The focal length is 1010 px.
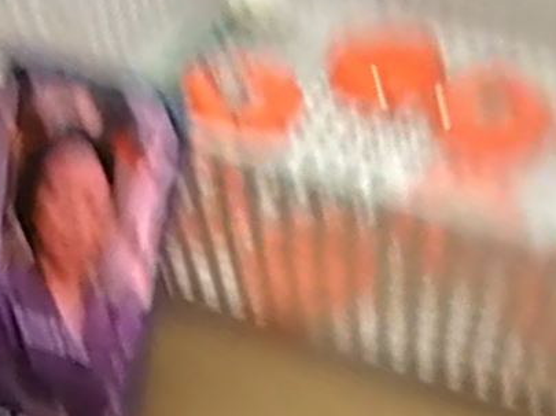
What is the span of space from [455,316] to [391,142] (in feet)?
0.534

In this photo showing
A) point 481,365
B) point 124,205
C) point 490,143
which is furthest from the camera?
point 490,143

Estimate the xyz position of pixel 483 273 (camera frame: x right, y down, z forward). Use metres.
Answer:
(0.075, 0.024, 0.366)

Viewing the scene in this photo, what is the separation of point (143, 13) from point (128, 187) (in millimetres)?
235

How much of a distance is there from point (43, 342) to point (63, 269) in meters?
0.032

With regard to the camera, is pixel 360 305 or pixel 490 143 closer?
pixel 360 305

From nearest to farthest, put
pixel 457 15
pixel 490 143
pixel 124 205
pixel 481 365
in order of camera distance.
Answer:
pixel 124 205
pixel 481 365
pixel 490 143
pixel 457 15

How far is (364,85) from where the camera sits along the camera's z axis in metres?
0.558

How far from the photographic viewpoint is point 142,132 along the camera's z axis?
1.179 ft

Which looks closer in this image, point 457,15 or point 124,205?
point 124,205

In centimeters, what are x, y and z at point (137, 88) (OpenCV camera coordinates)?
(-4.9, -4.2, 36.1)

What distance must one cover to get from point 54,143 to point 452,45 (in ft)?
0.924

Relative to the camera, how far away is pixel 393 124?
21.49 inches

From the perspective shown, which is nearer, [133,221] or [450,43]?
[133,221]

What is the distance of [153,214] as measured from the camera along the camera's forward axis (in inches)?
14.39

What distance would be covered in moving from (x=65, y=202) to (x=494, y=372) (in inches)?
7.34

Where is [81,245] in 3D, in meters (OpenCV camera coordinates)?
(-0.073, 0.014, 0.376)

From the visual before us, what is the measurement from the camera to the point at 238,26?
607 mm

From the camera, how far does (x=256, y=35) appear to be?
1.934 feet

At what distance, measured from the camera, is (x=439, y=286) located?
0.386 metres

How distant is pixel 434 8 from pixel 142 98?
0.281 m

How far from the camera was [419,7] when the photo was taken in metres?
0.592

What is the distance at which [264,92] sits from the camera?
549mm
